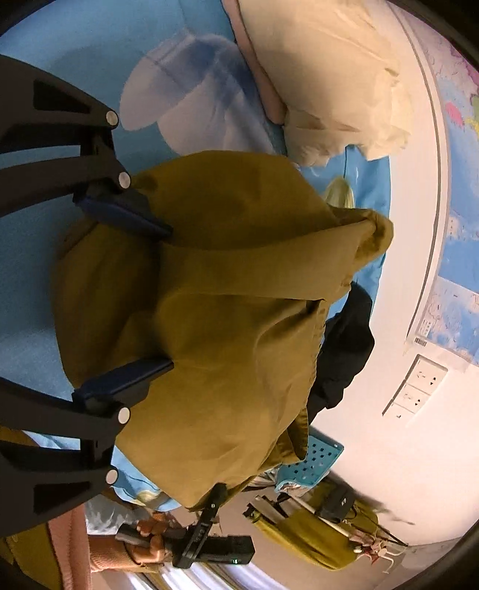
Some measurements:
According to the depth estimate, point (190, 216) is 10 cm from the camera.
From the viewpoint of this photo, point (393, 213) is 25 cm away.
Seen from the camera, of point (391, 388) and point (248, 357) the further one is point (391, 388).
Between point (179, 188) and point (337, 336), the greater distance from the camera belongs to point (337, 336).
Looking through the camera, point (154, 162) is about 10 cm away.
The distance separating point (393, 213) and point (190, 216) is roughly 31 cm.
